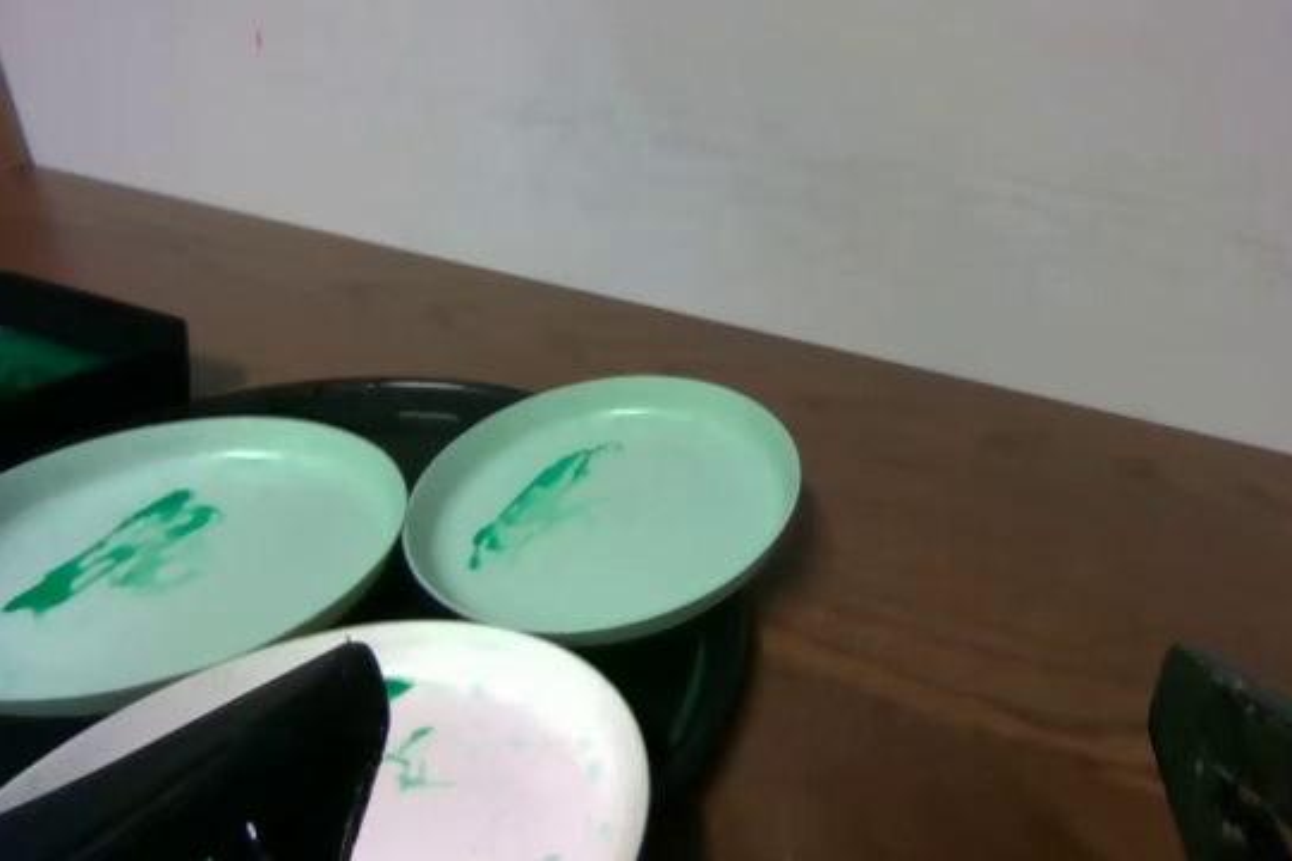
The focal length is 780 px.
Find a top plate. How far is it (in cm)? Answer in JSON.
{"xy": [601, 510], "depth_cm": 37.5}
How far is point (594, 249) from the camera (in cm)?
66.6
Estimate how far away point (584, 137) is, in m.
0.622
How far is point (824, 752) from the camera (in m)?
0.293
